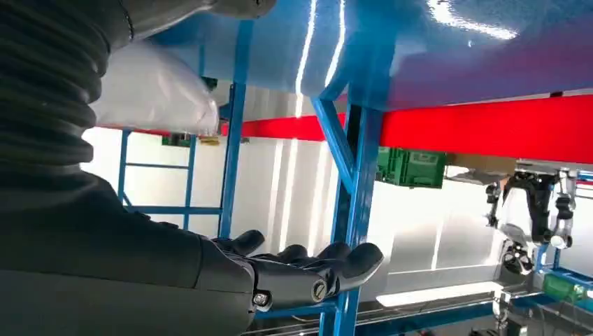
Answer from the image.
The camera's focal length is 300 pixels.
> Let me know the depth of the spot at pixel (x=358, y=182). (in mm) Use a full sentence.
Looking through the camera, the spot at pixel (x=358, y=182) is about 418 millimetres away.
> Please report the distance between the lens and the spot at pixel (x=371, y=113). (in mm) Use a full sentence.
From the lens, the spot at pixel (x=371, y=113) is about 407 millimetres away.
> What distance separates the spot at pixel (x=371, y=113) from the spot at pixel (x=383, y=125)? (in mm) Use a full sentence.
Taking depth into account, the spot at pixel (x=371, y=113) and the spot at pixel (x=383, y=125) are 26 millimetres apart.
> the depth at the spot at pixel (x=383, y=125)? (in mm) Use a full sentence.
The spot at pixel (x=383, y=125) sits 418 millimetres from the camera.
